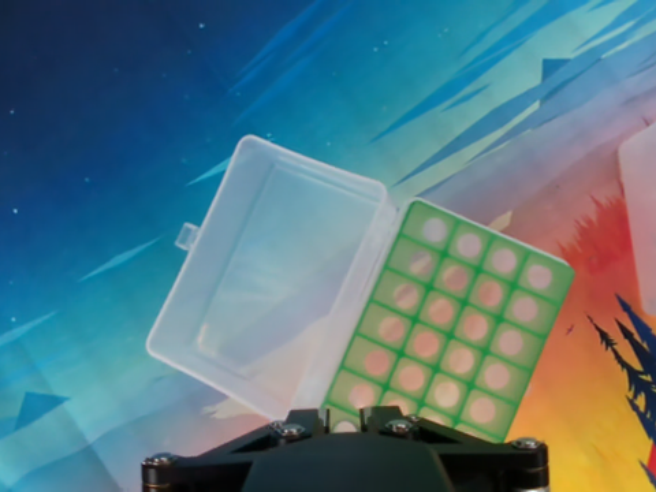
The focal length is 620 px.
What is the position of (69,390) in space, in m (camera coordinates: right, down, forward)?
(-0.173, 0.096, 0.419)

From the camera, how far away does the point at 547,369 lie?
414 millimetres

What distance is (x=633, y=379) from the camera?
0.413 meters

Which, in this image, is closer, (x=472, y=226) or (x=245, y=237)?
(x=472, y=226)

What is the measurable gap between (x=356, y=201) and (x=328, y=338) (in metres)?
0.095

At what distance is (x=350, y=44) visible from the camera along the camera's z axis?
43.3cm

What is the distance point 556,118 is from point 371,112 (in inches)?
5.09

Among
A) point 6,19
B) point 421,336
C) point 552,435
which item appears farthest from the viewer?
point 6,19

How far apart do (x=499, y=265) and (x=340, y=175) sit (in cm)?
16.8

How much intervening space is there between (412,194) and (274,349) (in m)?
0.142

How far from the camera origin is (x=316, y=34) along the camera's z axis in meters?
0.434

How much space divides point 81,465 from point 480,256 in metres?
0.302

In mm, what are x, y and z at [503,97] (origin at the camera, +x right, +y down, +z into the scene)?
(122, -103, 428)

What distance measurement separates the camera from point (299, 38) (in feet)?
1.424

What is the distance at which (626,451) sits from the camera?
0.410 metres

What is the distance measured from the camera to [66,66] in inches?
17.15

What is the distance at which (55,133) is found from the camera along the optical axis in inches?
17.02

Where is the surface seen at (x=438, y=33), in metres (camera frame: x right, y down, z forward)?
(0.077, -0.148, 0.432)

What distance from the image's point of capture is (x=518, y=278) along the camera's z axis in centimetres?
28.6

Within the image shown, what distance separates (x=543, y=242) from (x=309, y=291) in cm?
16.4

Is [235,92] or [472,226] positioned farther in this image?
[235,92]

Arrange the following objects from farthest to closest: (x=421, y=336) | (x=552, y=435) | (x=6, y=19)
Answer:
1. (x=6, y=19)
2. (x=552, y=435)
3. (x=421, y=336)
